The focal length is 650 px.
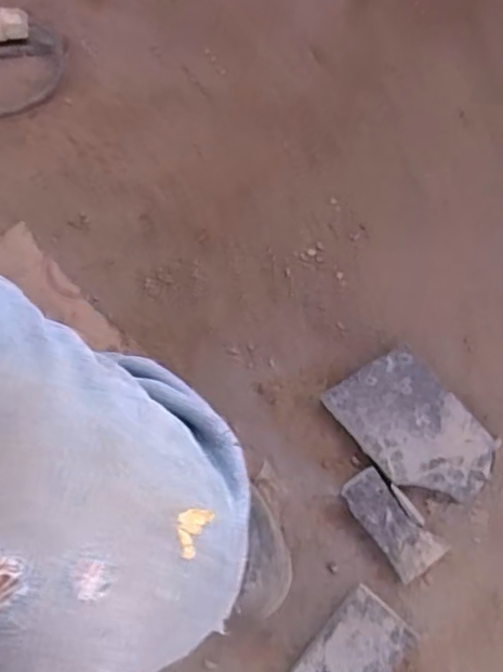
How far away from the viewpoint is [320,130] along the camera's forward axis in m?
0.810

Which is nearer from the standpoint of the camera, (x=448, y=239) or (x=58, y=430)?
(x=58, y=430)

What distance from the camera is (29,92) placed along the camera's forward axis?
0.833 m

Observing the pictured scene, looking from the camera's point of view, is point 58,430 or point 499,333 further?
point 499,333

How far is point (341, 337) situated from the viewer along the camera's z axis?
74.9cm

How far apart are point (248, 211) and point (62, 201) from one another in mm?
223

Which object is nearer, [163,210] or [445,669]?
[445,669]

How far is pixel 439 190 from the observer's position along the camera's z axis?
30.64 inches

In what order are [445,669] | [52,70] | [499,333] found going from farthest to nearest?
[52,70] → [499,333] → [445,669]

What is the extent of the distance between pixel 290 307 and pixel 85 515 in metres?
0.560

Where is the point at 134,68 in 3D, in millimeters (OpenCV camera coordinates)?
(-144, -339, 820)

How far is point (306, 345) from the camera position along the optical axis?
2.447ft

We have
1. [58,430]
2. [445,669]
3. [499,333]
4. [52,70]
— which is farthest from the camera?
[52,70]

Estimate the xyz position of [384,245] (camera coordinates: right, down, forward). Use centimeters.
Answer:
(16.3, -11.2, 77.1)

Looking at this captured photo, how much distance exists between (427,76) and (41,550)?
0.788 metres

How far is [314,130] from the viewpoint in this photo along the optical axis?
0.809m

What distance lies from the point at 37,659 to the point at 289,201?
0.658 metres

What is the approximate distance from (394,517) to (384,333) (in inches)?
8.05

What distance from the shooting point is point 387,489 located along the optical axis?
2.271ft

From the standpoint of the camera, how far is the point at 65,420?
0.225m

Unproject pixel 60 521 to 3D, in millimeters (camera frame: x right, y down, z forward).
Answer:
(-58, 56, 208)

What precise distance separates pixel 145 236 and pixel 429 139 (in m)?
0.370

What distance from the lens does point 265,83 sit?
83.0 cm
